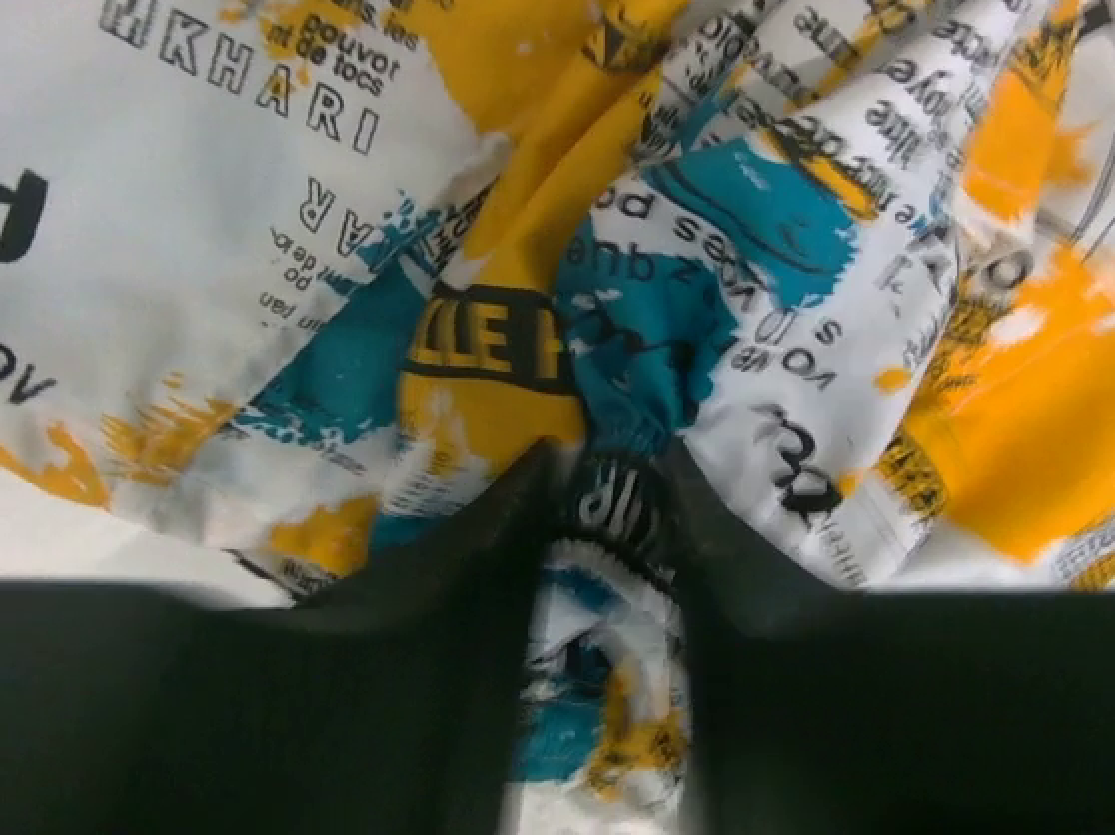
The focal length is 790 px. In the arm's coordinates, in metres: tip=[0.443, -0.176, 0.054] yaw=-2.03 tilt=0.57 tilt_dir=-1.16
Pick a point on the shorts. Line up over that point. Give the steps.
Shorts: pixel (600, 666)
Spot straight below the gripper: (607, 450)
Offset right in the picture ≈ -0.008 m
Offset up in the picture ≈ -0.035 m
Picture right, in the arm's axes = (cos(yaw), sin(yaw)) = (cos(-2.03), sin(-2.03)) = (-0.443, -0.896)
Picture up, in the arm's axes = (-sin(yaw), cos(yaw)) = (0.896, -0.443)
Move = offset right × picture right + offset up × picture up = -0.008 × (-0.443, -0.896) + (-0.035) × (0.896, -0.443) = (-0.028, 0.023) m
Goal = tip + move = (0.443, -0.176) + (-0.028, 0.023) = (0.415, -0.153) m
Length of the move = √((-0.028)² + 0.023²) = 0.036 m
Lined up before moving (within 0.02 m)? 0.036 ≥ 0.02, so no
